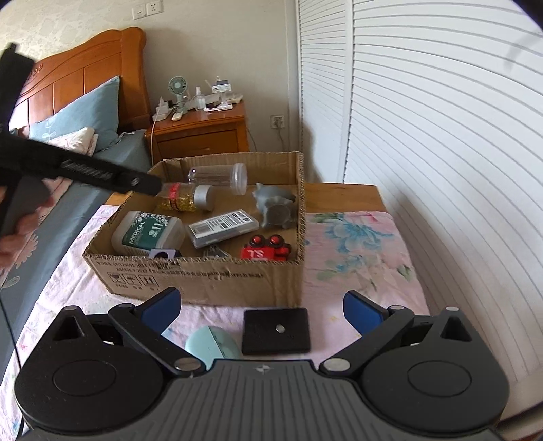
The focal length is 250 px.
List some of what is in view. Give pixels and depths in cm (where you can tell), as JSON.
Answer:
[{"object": "green medical tub", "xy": [148, 232], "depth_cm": 29.1}, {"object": "wooden nightstand", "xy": [200, 136], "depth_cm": 104.9}, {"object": "cardboard box", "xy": [210, 278], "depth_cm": 23.6}, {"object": "clear bottle", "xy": [217, 175]}, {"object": "flat grey case", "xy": [222, 228], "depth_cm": 31.4}, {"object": "red toy", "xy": [266, 249], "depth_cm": 27.4}]

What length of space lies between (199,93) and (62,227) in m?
0.90

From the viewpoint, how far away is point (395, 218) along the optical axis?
0.52 metres

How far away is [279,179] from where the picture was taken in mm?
429

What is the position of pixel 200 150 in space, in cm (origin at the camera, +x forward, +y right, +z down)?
(109.8, -28.8, -38.4)

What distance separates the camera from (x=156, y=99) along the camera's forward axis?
120.1 cm

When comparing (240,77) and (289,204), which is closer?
(289,204)

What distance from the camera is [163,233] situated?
0.953 ft

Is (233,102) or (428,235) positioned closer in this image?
(428,235)

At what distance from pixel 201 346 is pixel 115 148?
1068mm

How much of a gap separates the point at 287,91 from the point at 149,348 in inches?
59.80

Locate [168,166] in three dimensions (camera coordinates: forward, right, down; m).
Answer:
(0.426, -0.172, -0.121)

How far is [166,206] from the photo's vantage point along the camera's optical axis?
37.5cm

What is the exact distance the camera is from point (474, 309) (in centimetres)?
27.6

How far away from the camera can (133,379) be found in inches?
1.84

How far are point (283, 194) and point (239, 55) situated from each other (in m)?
1.24

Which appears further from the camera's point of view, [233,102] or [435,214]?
[233,102]

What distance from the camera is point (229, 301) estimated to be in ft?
0.85
